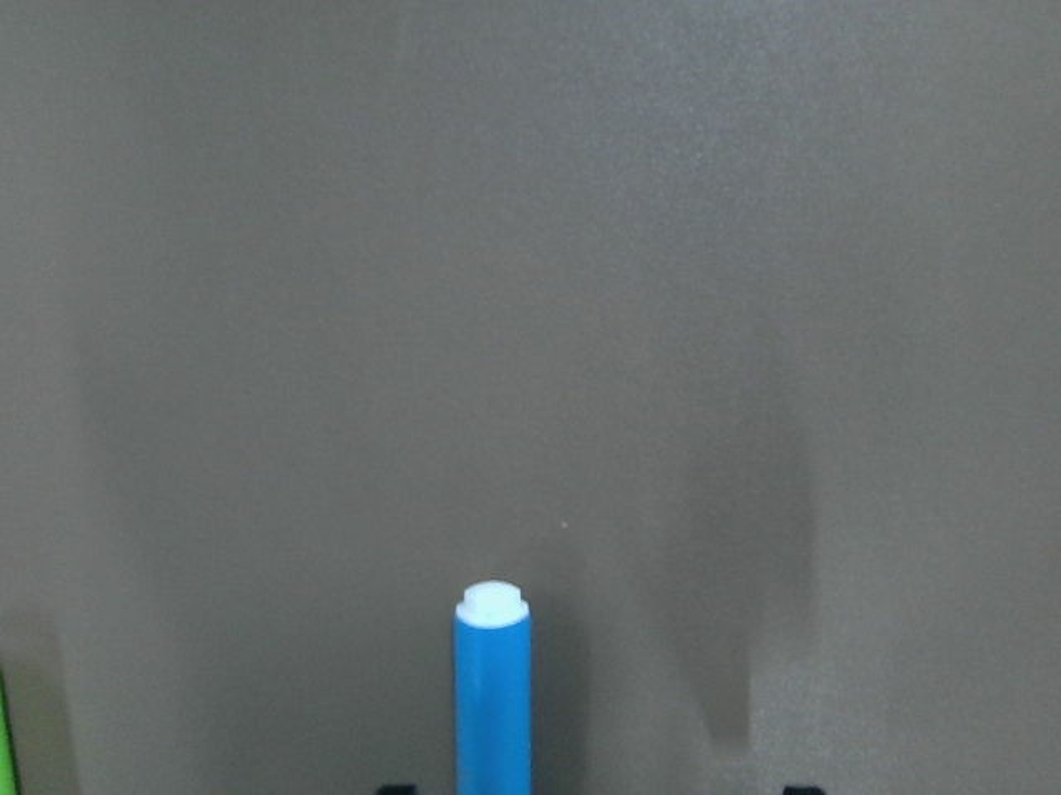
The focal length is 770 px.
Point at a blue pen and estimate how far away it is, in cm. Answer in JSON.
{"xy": [491, 621], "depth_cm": 14.3}
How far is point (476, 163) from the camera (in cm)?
16.1
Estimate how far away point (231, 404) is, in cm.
16.4
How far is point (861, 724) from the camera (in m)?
0.162
